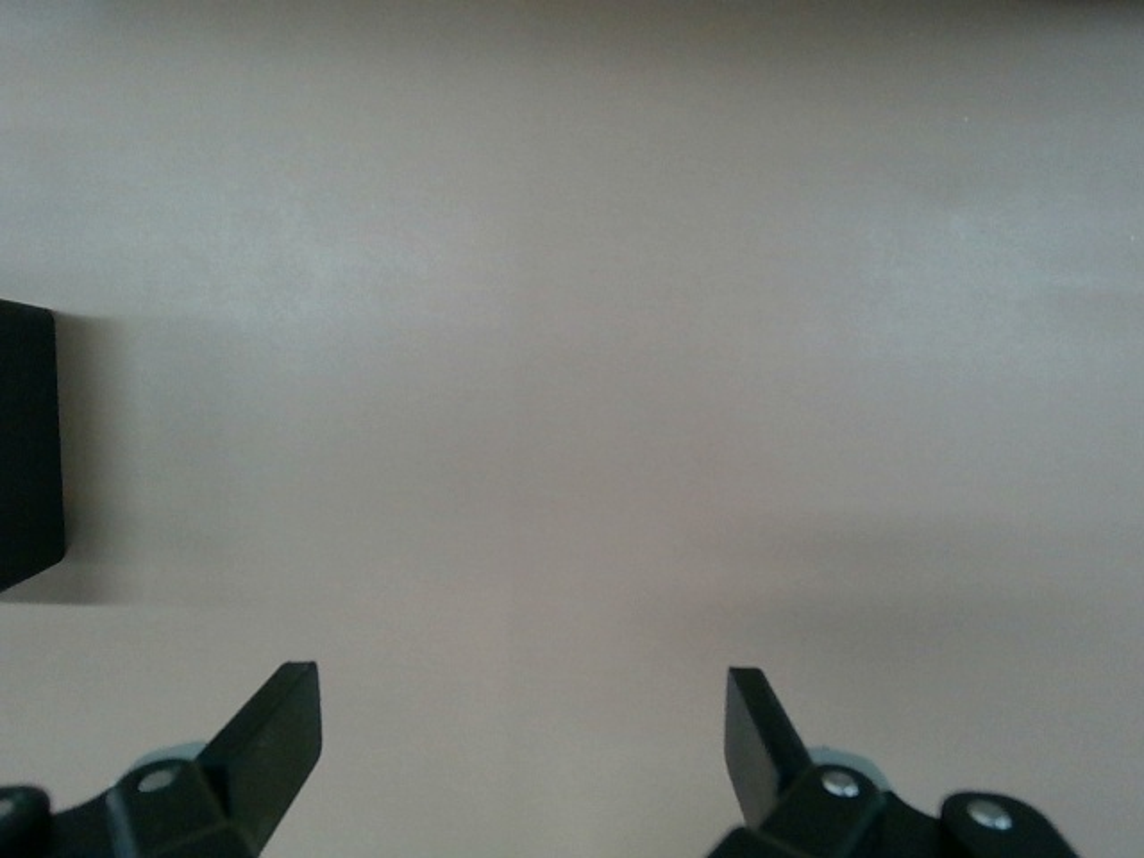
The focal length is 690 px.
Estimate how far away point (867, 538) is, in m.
0.591
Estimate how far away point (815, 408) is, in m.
0.581
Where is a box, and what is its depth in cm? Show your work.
Location: (27, 449)
Edge pixels: (33, 306), (33, 576)
Size in pixels = 576 - 306 = 270 px
Real size ≈ 21.8 cm
Depth = focal length * real size / size in pixels = 690 * 21.8 / 270 = 55.7 cm
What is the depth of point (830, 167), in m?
0.562
